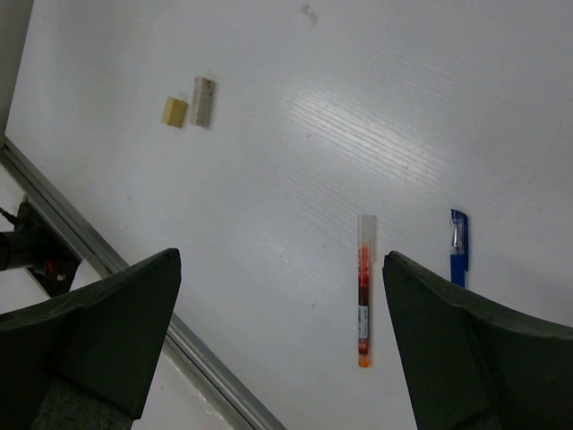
Determine the distance from the spot at pixel column 294, row 312 to the spot at pixel column 192, row 100. (in mm)
Answer:
261
How far does the camera sit from the spot at pixel column 433, row 120, in mm?
Answer:
291
What's the 3D distance the spot at pixel column 494, row 167 to the spot at pixel column 433, row 120, in mm?
Answer:
61
the depth at the spot at pixel column 294, row 312, in mm?
Answer:
364
Between the spot at pixel column 192, row 100 and the spot at pixel column 120, row 244, which is nearer the lens?
Answer:
spot at pixel column 192, row 100
How far away from the viewer does the spot at pixel column 293, row 32 sit, in mm?
Answer:
354
